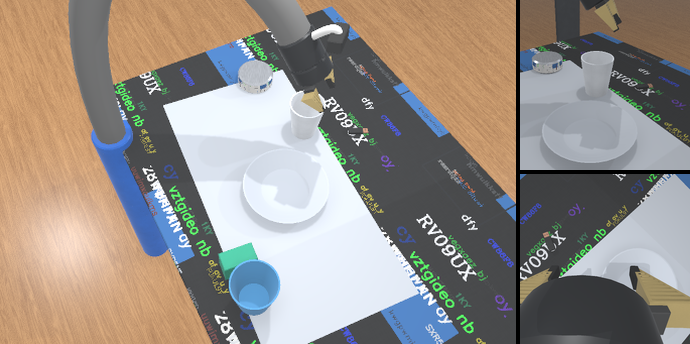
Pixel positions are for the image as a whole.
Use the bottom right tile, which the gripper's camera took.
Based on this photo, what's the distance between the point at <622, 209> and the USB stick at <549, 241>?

20.1 cm.

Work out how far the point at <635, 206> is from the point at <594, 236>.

13.6 cm.

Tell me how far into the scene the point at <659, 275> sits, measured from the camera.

32.7 cm.

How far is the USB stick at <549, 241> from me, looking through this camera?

30.3 cm.

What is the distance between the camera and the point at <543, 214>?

31.7 cm.

